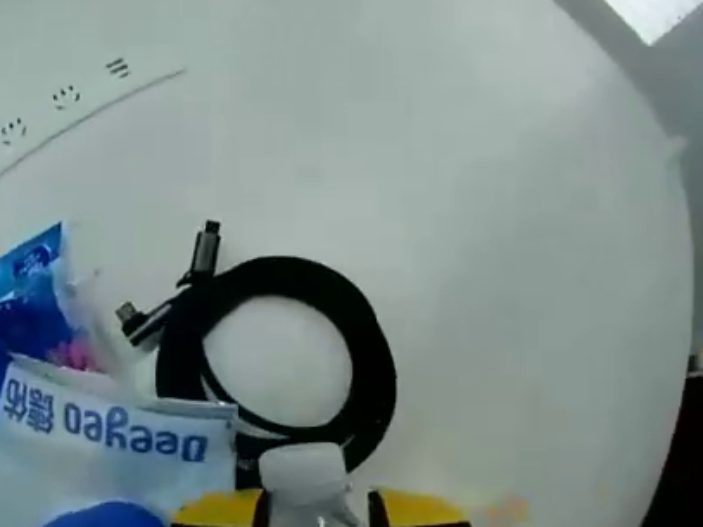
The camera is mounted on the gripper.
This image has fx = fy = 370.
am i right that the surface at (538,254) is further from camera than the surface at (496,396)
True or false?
True.
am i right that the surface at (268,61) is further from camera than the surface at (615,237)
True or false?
False.
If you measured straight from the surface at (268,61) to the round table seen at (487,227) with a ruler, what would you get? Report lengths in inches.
From the surface at (268,61) to the round table seen at (487,227) it is 7.7 inches.
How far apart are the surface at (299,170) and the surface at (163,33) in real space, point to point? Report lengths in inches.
The actual distance between the surface at (299,170) and the surface at (163,33) is close to 7.2 inches.
